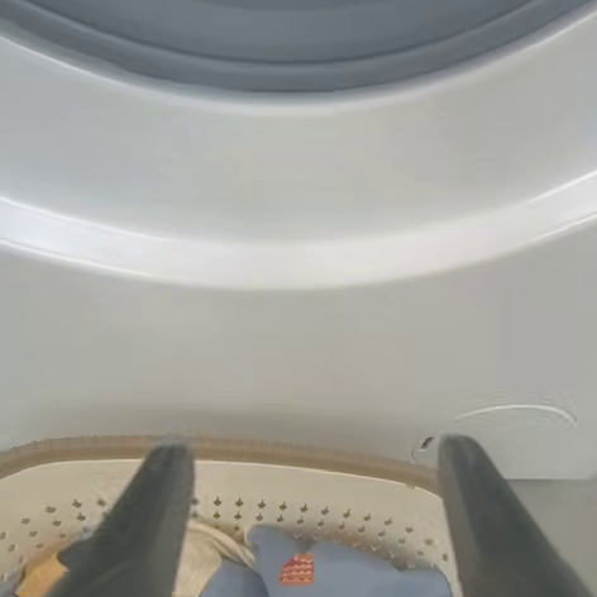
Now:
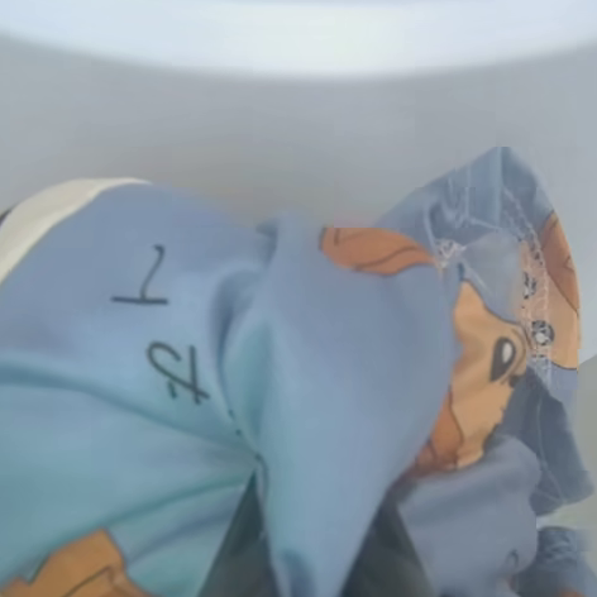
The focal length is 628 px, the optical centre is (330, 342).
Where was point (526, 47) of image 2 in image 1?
[491, 226]
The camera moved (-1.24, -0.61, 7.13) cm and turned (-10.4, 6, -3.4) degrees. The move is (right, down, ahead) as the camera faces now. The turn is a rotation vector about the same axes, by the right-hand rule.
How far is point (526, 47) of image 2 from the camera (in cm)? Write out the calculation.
In image 1: (491, 226)
Lens distortion: small
Corrected for the turn = (491, 226) rotated by (10.4, -6, 3.4) degrees = (439, 115)
Parallax in x = 439 − 526 = -87 px
Pixels from centre = 439 − 330 = 109 px
Depth = (focal length × move right − pixels from centre × move ahead) / parallax = (628 × (-1.24) − 109 × 7.13) / (-87) = (-778.72 − 777.17) / (-87) = -1555.89 / (-87) = 17.9 cm
